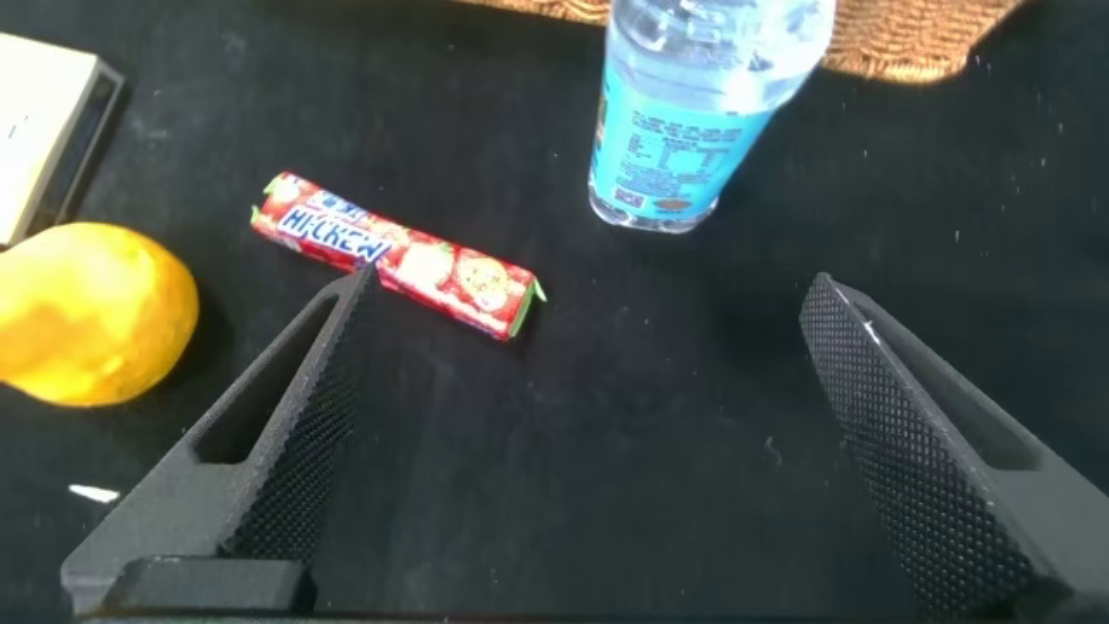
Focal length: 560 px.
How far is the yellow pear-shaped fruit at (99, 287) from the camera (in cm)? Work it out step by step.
Physical span: about 7.2 cm
Endpoints: (99, 224), (99, 404)
Span in the image = 404 - 224 = 180 px
Depth = focal length * physical span / span in the image = 560 * 7.2 / 180 = 22.4 cm
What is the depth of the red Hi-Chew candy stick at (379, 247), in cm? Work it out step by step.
Physical span: about 12.5 cm
Endpoints: (267, 199), (525, 309)
Span in the image = sqrt((525 - 267)^2 + (309 - 199)^2) = 280 px
Depth = focal length * physical span / span in the image = 560 * 12.5 / 280 = 25.0 cm
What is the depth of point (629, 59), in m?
0.153
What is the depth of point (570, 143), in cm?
26.4
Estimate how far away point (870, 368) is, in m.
0.097
